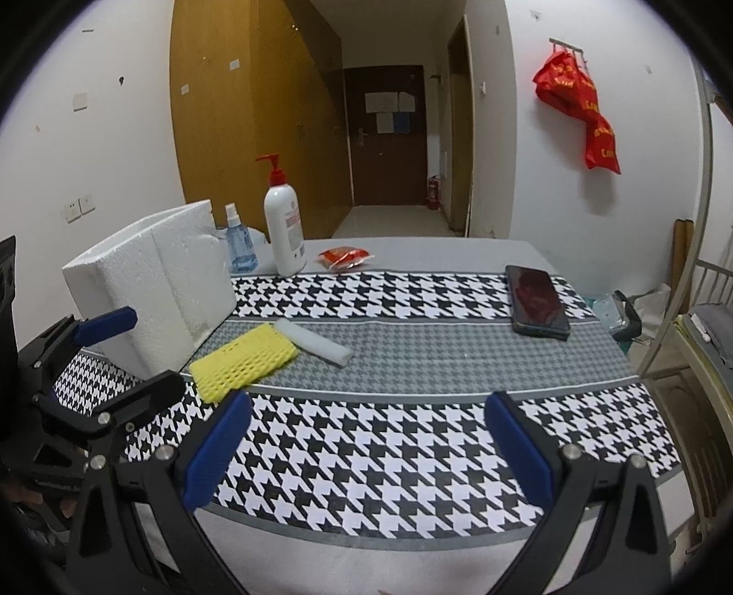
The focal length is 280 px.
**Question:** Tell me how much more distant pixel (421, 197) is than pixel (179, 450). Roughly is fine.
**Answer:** about 3616 mm

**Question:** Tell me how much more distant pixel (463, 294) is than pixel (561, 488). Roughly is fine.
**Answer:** about 320 mm

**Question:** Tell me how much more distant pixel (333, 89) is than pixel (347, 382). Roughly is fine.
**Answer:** about 2193 mm

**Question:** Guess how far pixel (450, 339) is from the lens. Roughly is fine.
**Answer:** about 298 mm

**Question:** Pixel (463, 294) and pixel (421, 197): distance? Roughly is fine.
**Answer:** about 3727 mm

